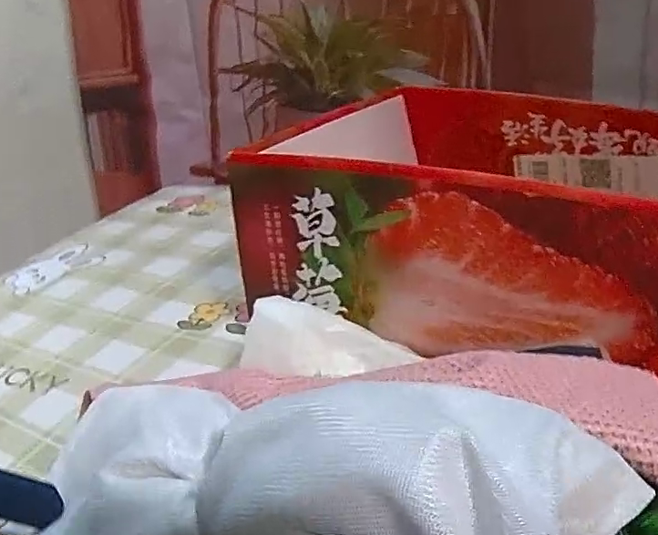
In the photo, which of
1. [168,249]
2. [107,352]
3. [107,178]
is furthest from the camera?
[107,178]

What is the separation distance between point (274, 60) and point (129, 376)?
1.826 ft

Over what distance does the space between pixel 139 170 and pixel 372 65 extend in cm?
49.4

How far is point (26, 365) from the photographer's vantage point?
18.03 inches

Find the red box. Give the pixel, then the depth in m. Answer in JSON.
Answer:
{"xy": [522, 263], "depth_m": 0.317}

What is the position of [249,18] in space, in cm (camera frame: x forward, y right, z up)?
(86.6, -11.3, 33.3)

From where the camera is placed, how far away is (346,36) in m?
0.791

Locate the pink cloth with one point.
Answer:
[560, 401]

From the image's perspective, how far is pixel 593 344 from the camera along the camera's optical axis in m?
0.312

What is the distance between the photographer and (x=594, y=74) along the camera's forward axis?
63.4 centimetres

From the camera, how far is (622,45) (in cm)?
60.5

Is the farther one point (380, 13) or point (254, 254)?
point (380, 13)

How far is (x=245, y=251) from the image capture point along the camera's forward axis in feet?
1.353

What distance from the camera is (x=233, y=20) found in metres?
0.881

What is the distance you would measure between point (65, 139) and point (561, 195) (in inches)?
44.62

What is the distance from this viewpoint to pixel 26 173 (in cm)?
121.0

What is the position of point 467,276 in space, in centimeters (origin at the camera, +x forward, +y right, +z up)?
(33.7, 6.9, -0.4)

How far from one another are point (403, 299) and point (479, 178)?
8.3 centimetres

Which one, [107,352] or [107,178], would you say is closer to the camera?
[107,352]
